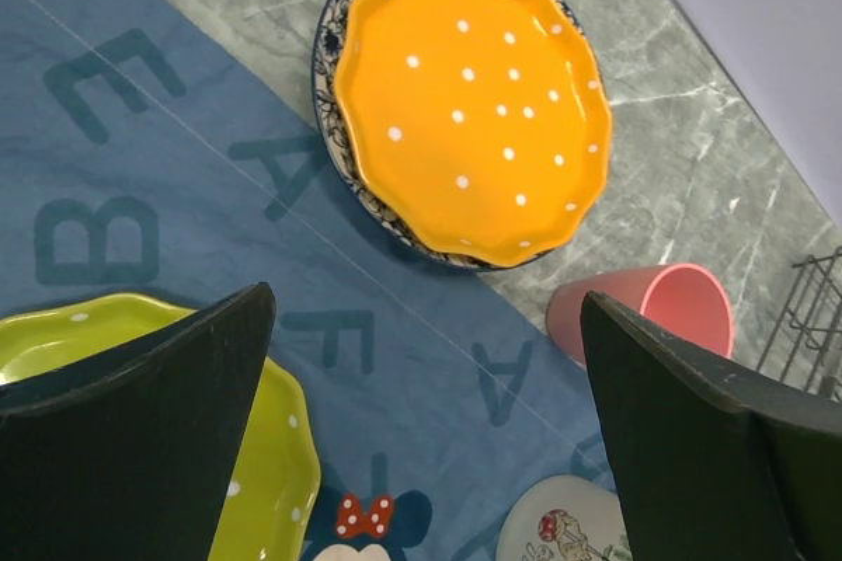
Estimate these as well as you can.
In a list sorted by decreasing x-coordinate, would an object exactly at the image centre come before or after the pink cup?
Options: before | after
after
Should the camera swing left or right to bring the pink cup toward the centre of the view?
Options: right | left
right
